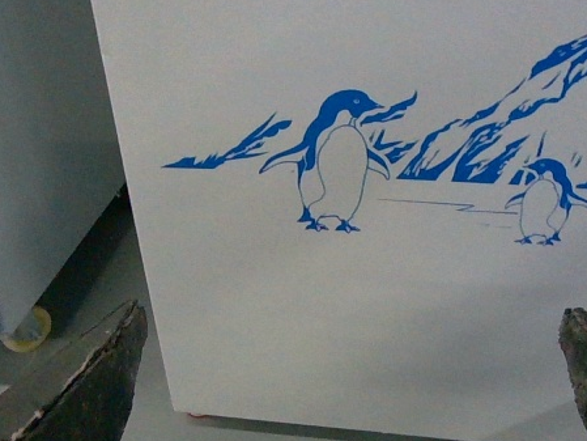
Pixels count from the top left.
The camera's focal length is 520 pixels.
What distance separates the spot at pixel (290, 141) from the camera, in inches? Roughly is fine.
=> I'd say 16 in.
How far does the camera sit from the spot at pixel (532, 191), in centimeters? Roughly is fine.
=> That's 40 cm.
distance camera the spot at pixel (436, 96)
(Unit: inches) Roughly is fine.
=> Somewhere near 14 in.
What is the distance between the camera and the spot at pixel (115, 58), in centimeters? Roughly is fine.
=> Somewhere near 38 cm.
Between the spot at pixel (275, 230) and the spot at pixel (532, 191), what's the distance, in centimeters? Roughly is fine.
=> Best guess: 21 cm.
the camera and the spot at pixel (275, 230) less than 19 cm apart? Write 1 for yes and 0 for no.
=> 0
